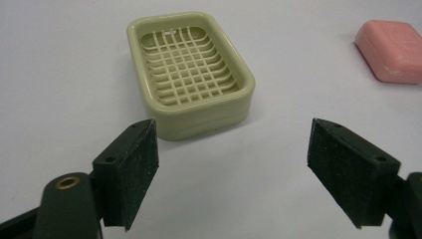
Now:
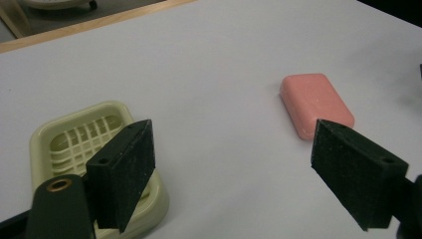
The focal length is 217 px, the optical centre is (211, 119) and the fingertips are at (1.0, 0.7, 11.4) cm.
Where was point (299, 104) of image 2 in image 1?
[384, 44]
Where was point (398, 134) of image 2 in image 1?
out of view
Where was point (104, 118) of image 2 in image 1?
[188, 27]
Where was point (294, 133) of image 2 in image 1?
[370, 75]
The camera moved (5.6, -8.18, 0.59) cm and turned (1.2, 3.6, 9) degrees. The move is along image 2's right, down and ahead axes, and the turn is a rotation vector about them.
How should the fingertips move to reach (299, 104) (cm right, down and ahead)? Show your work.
In image 1: (384, 44)
Lens distortion: small
Without the rotation = (384, 44) rotated by (-1.2, -3.6, -9) degrees = (349, 29)
Parallax in y = 29 - 104 = -75 px
Pixels from centre = 29 - 119 = -90 px
Depth = (focal length * move down - pixels from centre * move ahead) / parallax = (217 * (-8.18) - (-90) * 0.59) / (-75) = (-1775.06 - (-53.1)) / (-75) = -1721.96 / (-75) = 23.0 cm
Right of the camera = (x - centre x) * depth / focal length = (299 - 211) * 23.0 / 217 = 9.3 cm
Down from the camera = (y - centre y) * depth / focal length = (104 - 119) * 23.0 / 217 = -1.6 cm
Offset = (right, down, depth) - fingertips = (9.3, -1.6, 23.0) - (1.0, 0.7, 11.4) = (8.3, -2.3, 11.6) cm
Is that point where the fingertips would close? no
